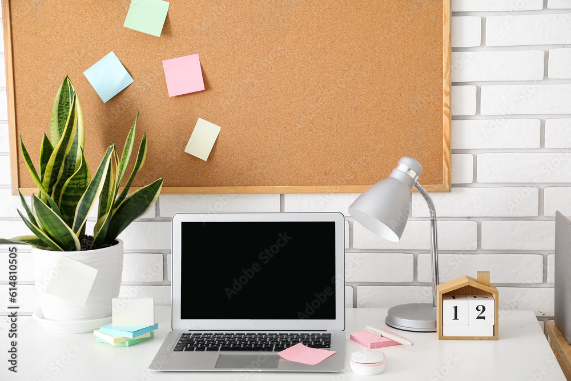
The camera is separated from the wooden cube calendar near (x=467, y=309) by 1265 millimetres.
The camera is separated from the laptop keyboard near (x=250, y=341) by 1258 millimetres.
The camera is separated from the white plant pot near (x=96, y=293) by 1338 millimetres.
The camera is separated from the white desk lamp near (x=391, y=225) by 1205 millimetres.
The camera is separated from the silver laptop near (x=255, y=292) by 1314 millimetres.
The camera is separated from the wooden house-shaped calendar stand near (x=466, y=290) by 1314 millimetres.
